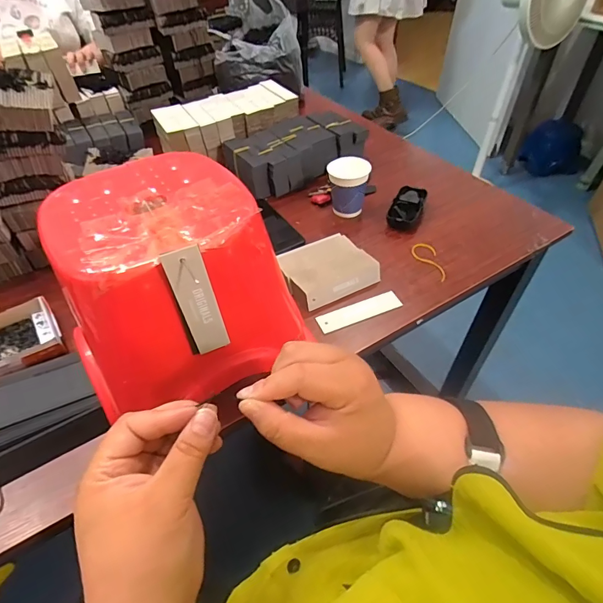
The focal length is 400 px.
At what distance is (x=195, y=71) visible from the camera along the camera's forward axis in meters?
0.961

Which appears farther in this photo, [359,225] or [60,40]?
[60,40]

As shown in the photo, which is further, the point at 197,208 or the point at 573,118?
the point at 573,118

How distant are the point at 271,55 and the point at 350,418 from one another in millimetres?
947

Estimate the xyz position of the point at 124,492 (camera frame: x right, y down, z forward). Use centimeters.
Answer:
(-9.9, 10.7, 22.5)

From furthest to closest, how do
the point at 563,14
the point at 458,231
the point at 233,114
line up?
the point at 563,14, the point at 233,114, the point at 458,231

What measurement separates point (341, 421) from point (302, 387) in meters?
0.035

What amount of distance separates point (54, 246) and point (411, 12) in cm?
239.1

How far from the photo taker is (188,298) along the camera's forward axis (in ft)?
1.181

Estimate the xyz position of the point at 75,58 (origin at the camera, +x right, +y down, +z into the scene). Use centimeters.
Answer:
(-58.9, -63.5, 105.1)

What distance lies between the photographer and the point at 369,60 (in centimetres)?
238.4

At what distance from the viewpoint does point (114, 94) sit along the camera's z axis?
93.5 cm

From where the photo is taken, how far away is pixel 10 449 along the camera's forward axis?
433mm

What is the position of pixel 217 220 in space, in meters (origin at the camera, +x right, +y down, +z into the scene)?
(-0.079, -0.076, 0.376)

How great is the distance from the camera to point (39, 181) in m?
0.602

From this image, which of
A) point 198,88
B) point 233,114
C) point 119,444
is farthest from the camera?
point 198,88

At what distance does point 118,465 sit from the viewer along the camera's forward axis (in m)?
0.237

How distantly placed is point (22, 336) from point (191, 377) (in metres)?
0.320

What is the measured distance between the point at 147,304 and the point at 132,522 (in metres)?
0.192

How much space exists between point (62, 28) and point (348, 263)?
46.78 inches

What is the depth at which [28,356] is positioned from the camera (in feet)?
1.712

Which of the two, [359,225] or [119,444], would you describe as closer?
[119,444]

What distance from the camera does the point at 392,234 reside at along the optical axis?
71.0cm
